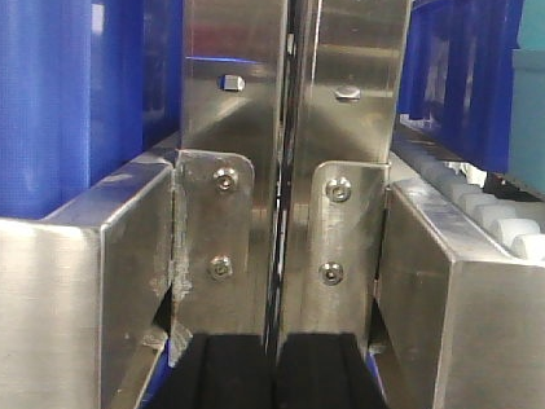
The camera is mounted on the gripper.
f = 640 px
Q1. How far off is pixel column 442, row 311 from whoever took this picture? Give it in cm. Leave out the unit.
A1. 22.0

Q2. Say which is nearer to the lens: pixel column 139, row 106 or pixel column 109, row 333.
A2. pixel column 109, row 333

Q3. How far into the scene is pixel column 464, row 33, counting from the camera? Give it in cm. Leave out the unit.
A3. 60.3

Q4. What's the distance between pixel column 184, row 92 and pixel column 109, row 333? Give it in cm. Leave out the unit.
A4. 13.3

